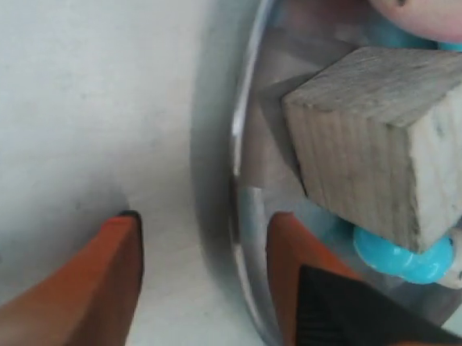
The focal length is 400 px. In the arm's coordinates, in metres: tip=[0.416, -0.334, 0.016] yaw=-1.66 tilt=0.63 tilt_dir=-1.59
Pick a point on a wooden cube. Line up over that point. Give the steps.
Wooden cube: at (375, 124)
Going straight down, the gripper lands at: (175, 215)
Error right in the picture ≈ 0.042 m
Error up in the picture ≈ 0.035 m
Picture right, in the arm's axes = (cos(yaw), sin(yaw)) = (cos(-1.66), sin(-1.66)) = (-0.089, -0.996)
Picture up, in the arm's axes = (-sin(yaw), cos(yaw)) = (0.996, -0.089)
Move = error right × picture right + error up × picture up = 0.042 × (-0.089, -0.996) + 0.035 × (0.996, -0.089) = (0.031, -0.045) m
Target = tip + move = (0.416, -0.334) + (0.031, -0.045) = (0.447, -0.379) m
Distance to move = √(0.031² + (-0.045)²) = 0.055 m
Lined up before the move (within 0.02 m)? 0.055 ≥ 0.02, so no
